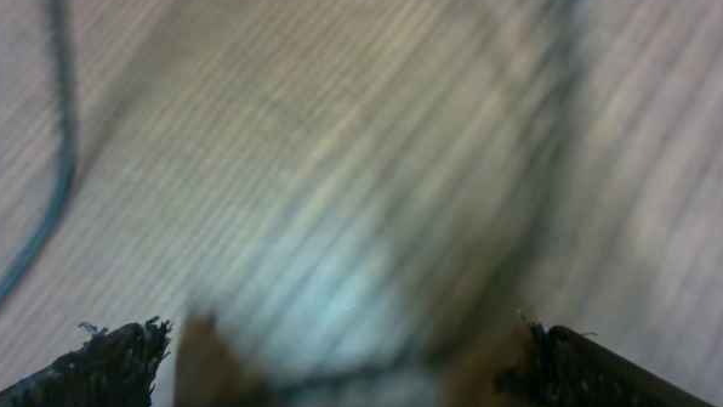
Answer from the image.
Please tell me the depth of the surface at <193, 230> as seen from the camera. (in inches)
Around 4.6 inches.
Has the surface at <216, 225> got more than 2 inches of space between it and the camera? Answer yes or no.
Yes.
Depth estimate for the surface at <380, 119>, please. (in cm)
Around 11.9 centimetres.
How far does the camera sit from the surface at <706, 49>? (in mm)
Around 112 millimetres.
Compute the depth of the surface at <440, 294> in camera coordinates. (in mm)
Around 105 millimetres.
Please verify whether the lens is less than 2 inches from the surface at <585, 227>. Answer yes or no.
No.
